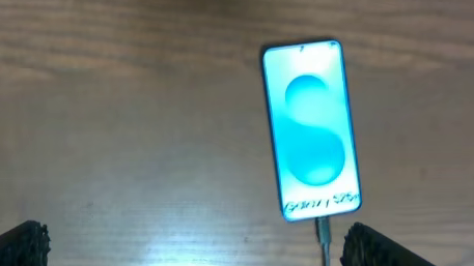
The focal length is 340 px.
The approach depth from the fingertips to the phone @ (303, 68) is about 0.222 metres.
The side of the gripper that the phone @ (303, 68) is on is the right.
